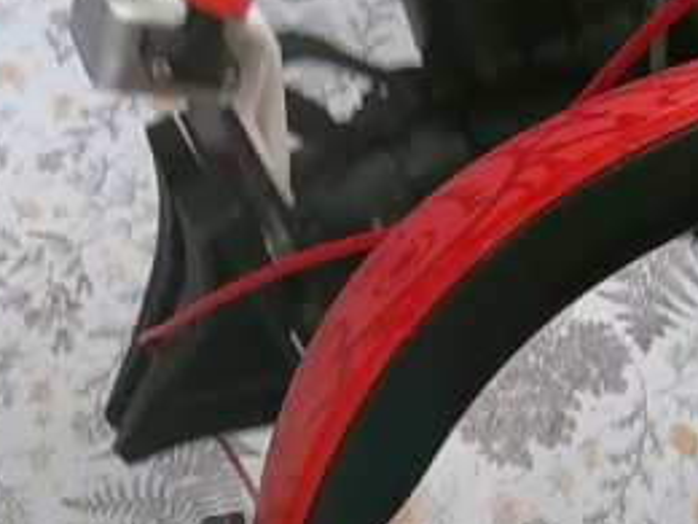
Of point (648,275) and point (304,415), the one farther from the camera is point (648,275).
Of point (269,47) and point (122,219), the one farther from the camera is point (122,219).
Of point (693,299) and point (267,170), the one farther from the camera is point (693,299).
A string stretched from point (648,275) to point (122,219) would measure 357 millimetres.
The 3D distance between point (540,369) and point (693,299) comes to 140 millimetres.
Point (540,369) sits 671 millimetres from the camera.
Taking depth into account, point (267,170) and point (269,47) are 38 millimetres apart.
